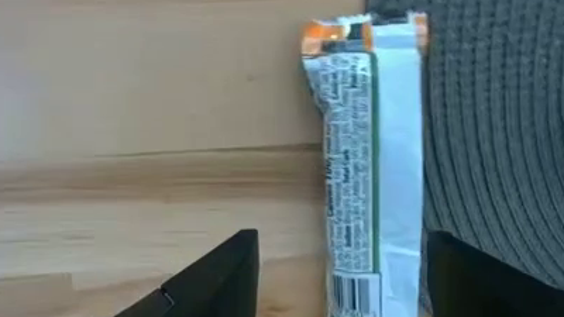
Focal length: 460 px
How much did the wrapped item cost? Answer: Can't tell from the photo.
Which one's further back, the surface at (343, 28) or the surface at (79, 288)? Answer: surface at (79, 288)
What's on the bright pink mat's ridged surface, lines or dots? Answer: The mat is dark grey rather than pink, and its ridges form curved lines.
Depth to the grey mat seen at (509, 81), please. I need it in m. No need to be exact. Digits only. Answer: 0.17
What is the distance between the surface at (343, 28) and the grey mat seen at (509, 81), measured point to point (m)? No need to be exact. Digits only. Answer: 0.07
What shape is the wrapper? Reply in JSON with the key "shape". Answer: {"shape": "long rectangle"}
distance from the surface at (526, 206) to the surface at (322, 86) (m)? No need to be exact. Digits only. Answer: 0.10
